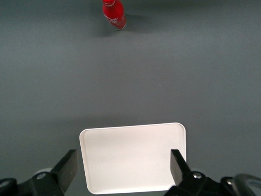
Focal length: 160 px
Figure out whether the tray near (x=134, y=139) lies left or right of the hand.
From what I can see, right.
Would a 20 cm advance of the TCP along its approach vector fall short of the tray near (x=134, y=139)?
Yes.
